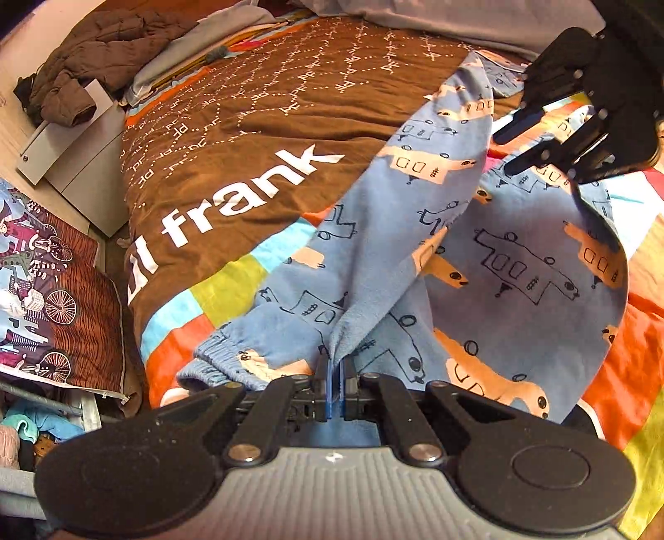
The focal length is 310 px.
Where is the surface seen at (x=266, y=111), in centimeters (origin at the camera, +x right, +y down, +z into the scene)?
(-11.1, -28.2, 42.6)

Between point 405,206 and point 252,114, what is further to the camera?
point 252,114

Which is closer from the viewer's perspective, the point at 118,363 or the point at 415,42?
the point at 415,42

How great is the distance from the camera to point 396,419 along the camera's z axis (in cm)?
7.3

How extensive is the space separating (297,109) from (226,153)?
0.130m

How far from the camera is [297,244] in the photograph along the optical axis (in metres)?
0.274

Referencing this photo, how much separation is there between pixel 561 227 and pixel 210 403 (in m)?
0.282

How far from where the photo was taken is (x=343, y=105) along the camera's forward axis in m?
0.390

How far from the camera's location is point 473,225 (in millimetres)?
237

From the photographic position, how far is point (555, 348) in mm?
168

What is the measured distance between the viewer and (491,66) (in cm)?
37.7

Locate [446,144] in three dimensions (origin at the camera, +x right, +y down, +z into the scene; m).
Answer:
(0.112, -0.146, 0.275)

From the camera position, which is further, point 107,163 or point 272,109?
point 107,163

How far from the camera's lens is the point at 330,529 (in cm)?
3.9

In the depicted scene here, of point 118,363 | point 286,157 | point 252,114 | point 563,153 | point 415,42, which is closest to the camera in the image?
point 563,153

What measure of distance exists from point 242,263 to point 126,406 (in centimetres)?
71.2

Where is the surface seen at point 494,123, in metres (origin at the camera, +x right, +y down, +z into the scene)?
(0.197, -0.205, 0.307)

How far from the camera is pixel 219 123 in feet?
1.469

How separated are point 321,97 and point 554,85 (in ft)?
1.154

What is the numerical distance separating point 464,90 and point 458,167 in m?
0.171

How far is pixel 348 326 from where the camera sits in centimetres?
17.1

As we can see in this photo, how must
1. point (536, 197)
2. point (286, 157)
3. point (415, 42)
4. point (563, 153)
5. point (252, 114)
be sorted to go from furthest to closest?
point (415, 42)
point (252, 114)
point (286, 157)
point (536, 197)
point (563, 153)

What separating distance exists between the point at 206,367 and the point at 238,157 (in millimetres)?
300
